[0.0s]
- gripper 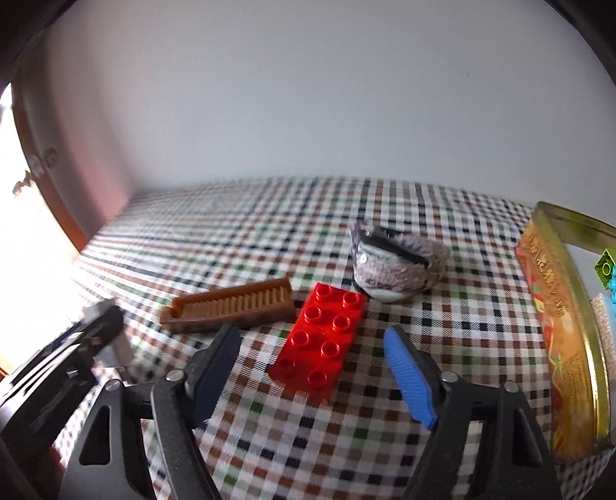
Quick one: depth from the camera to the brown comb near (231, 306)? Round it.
6 in
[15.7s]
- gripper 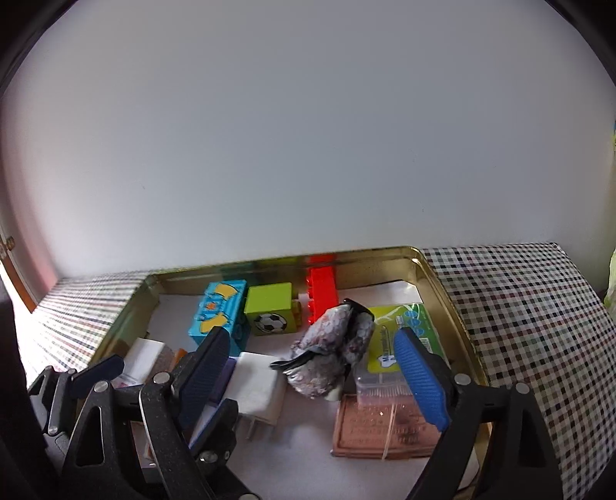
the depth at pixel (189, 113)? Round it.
8 in
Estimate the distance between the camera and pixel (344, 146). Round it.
8 in
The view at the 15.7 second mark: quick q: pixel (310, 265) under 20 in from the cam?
Yes
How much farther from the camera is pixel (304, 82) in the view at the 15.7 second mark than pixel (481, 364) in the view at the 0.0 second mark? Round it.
3 in
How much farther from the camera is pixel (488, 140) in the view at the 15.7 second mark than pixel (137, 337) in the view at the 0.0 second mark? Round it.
1 in
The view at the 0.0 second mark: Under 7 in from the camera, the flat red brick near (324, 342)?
Yes
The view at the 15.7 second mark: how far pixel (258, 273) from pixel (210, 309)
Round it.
2 in
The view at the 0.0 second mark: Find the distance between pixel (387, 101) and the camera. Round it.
7 in
